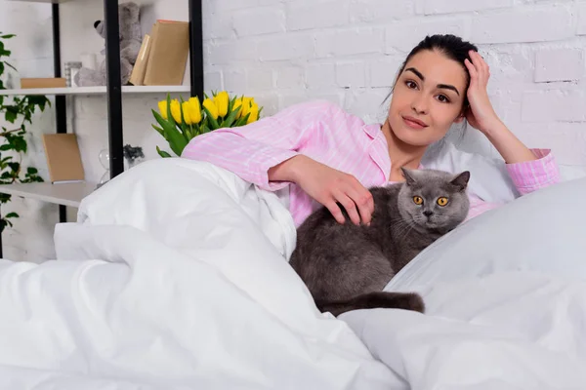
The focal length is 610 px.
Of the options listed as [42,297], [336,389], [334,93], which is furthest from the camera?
[334,93]

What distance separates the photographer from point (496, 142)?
1482 millimetres

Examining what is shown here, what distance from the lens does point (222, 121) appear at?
1.99 metres

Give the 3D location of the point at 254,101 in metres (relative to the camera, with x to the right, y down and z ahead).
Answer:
(-0.14, -0.34, 2.23)

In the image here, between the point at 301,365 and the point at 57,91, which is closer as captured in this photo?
the point at 301,365

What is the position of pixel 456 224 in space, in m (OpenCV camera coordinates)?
(0.36, 0.07, 1.37)

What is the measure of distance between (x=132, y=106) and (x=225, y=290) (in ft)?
6.66

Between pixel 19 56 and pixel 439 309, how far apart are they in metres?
2.86

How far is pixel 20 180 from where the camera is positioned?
10.3 ft

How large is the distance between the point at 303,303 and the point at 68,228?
481 millimetres

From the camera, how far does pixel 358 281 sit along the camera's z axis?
1158mm

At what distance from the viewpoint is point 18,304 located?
85cm

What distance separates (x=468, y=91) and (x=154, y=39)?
1248mm

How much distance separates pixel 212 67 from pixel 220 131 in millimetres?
1025

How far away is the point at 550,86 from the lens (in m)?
1.56

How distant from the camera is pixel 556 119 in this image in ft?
5.11

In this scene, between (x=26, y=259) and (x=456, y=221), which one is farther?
(x=26, y=259)

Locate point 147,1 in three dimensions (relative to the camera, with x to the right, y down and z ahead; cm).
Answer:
(-60, -80, 254)

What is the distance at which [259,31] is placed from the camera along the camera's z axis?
7.32ft

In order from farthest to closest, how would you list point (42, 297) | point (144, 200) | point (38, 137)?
1. point (38, 137)
2. point (144, 200)
3. point (42, 297)

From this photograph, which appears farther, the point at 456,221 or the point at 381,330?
the point at 456,221

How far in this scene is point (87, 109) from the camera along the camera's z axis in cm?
289

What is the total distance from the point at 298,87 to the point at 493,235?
124 centimetres
